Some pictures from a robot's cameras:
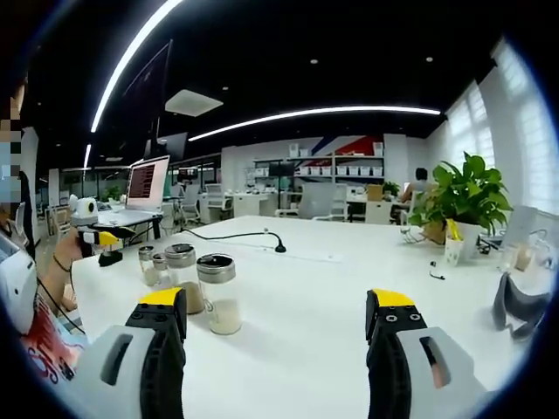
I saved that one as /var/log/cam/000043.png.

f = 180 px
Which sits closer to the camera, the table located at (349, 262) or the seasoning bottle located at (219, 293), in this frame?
seasoning bottle
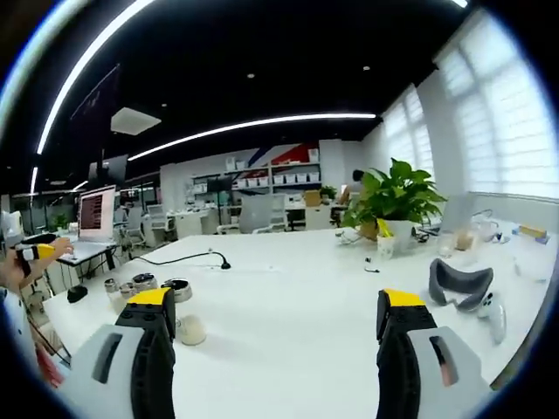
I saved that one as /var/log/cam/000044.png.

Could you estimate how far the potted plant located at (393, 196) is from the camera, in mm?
584
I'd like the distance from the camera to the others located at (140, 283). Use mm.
250
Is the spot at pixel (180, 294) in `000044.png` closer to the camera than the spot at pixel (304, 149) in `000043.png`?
Yes.
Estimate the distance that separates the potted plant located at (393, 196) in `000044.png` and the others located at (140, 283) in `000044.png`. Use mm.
779
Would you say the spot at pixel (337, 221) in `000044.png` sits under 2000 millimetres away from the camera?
No.
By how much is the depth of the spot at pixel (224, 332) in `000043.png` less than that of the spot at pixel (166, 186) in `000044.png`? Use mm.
4809
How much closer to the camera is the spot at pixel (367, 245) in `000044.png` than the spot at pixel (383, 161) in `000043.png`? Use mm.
3571
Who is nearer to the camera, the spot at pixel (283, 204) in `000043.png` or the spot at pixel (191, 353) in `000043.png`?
spot at pixel (191, 353) in `000043.png`
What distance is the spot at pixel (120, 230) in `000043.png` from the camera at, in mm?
321
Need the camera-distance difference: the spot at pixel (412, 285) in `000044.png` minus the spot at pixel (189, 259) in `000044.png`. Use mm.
-395
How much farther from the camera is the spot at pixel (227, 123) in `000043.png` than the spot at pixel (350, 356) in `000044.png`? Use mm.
4033
